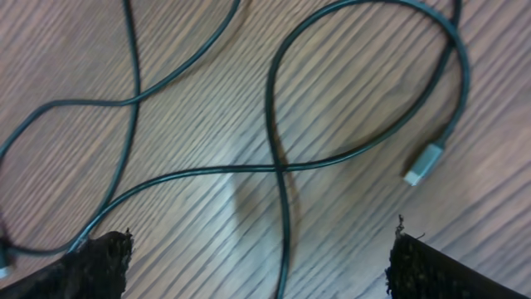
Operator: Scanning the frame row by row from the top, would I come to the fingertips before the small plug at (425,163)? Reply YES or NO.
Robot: NO
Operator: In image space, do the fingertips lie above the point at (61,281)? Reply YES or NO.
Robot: YES
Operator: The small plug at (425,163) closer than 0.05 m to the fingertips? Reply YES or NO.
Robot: NO
